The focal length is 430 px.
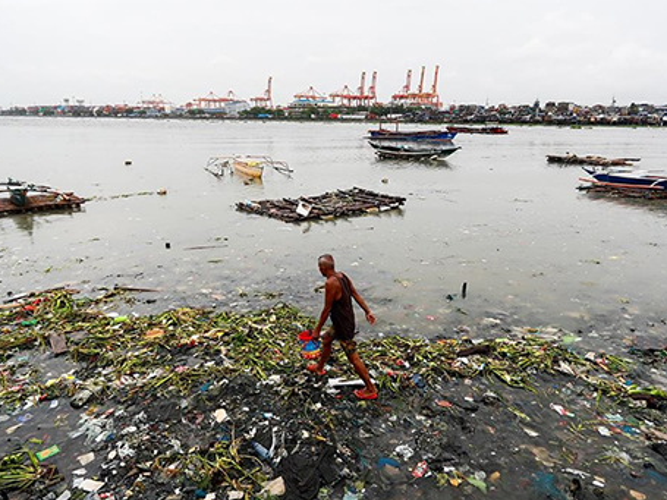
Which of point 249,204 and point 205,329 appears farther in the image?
point 249,204

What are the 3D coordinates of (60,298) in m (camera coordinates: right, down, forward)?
(-4.85, 0.86, 7.85)

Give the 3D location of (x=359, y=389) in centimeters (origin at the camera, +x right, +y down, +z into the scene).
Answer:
(33, 169, 519)

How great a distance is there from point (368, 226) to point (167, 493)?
10741 mm

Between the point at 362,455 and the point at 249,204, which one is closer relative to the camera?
the point at 362,455

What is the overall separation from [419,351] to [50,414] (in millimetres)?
4561

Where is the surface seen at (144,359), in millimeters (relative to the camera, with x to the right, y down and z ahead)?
(-2548, 1487, 5909)

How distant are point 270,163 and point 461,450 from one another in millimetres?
26824

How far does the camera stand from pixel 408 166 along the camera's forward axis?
32.9 meters

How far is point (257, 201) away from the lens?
1738 cm

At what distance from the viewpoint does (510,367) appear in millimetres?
5678

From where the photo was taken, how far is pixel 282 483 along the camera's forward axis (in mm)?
3874

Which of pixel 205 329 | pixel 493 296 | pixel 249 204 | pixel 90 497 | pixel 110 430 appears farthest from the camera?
pixel 249 204

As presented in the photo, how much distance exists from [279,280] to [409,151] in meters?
29.1

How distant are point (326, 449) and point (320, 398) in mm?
820

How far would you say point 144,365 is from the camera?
19.0 ft

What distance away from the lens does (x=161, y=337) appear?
254 inches

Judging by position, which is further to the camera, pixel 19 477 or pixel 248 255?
pixel 248 255

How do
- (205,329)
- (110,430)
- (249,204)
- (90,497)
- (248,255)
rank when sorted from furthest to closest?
(249,204), (248,255), (205,329), (110,430), (90,497)

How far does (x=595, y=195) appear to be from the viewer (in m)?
20.0

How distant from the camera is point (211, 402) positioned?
5006 millimetres

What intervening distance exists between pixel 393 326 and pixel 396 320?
9.5 inches

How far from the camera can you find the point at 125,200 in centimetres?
1890
